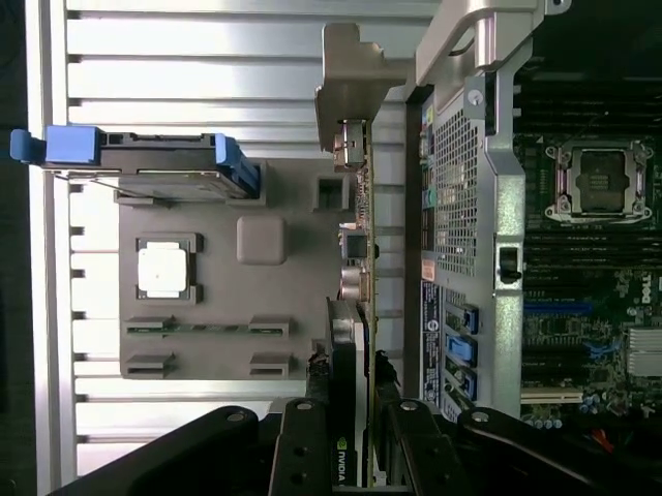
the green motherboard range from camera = 377 mm.
